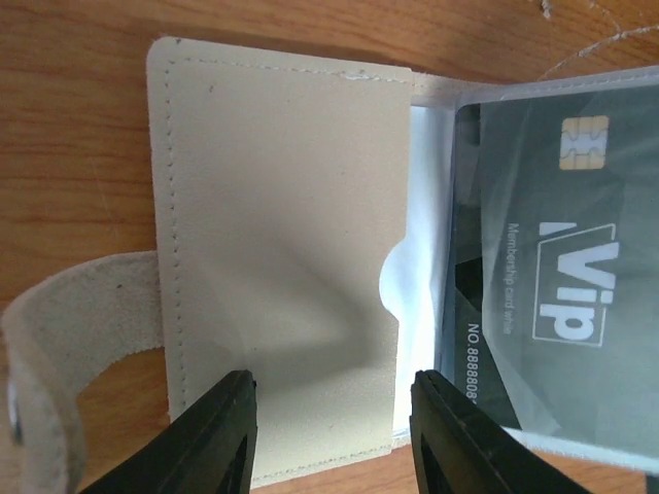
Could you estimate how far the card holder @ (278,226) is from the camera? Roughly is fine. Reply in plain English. Roughly 90 mm.
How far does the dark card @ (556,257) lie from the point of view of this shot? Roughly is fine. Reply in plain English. Somewhere near 95 mm.
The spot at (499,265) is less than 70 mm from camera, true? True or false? False.
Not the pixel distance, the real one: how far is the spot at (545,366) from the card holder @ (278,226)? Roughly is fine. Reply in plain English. roughly 74 mm
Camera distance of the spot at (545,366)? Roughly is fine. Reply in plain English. I'd estimate 100 mm.
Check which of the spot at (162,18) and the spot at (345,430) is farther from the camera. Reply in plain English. The spot at (345,430) is the more distant one.
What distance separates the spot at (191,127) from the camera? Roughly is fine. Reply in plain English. Maybe 79 mm.
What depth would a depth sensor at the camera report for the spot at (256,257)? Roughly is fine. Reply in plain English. 89 mm, roughly.
